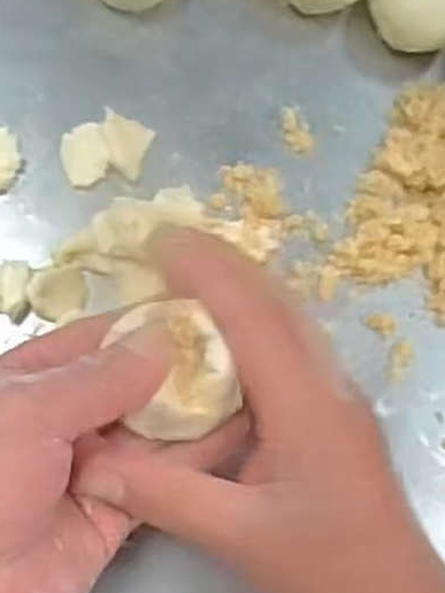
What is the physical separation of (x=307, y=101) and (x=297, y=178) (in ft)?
0.12

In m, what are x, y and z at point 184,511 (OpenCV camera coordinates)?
(-0.013, 0.073, 0.303)

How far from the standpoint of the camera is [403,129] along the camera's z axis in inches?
17.15

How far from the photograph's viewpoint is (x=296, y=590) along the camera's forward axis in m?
0.30

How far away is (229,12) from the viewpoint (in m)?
0.44

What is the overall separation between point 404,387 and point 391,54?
15.5 cm

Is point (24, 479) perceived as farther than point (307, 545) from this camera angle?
No

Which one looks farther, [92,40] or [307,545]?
[92,40]

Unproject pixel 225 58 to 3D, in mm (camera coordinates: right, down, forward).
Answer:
(1, -105, 436)

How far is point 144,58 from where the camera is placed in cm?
42.6

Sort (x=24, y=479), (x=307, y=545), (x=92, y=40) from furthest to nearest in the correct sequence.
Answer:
(x=92, y=40), (x=307, y=545), (x=24, y=479)

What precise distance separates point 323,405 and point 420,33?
0.20 meters

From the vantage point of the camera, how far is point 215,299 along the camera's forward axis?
0.31m

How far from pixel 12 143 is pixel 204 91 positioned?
90 mm

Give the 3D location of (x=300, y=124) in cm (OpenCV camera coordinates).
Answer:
(3.5, -7.6, 43.5)

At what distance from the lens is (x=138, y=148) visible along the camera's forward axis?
41.3 centimetres

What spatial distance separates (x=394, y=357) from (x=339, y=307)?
0.112 feet

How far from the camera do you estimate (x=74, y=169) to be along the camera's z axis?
410mm

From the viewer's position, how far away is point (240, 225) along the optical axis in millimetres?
413

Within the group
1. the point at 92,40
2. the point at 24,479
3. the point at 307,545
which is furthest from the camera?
the point at 92,40

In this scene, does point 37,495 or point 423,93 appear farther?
point 423,93

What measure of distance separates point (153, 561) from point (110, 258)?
0.426ft

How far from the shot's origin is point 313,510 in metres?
0.30
